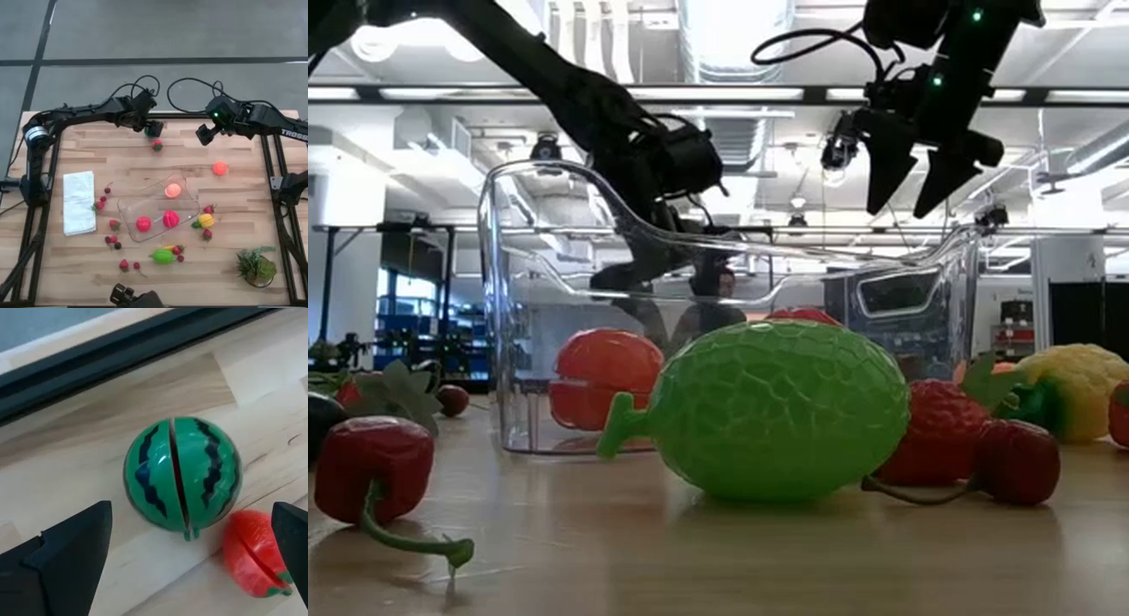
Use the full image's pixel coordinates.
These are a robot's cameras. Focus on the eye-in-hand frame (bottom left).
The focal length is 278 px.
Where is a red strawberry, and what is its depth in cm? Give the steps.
Location: (257, 553)
Edge pixels: (238, 511), (266, 596)
Apparent size = sqrt((266 - 238)**2 + (596 - 511)**2) = 89 px
Physical size ~ 4.9 cm
Distance = focal length * physical size / apparent size = 278 * 4.9 / 89 = 15.3 cm
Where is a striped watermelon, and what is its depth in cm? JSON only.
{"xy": [181, 486], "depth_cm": 12.4}
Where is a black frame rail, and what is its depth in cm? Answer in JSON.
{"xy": [63, 381], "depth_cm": 15.7}
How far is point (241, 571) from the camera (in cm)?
15.2
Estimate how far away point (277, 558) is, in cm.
14.9
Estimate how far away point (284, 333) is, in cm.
20.6
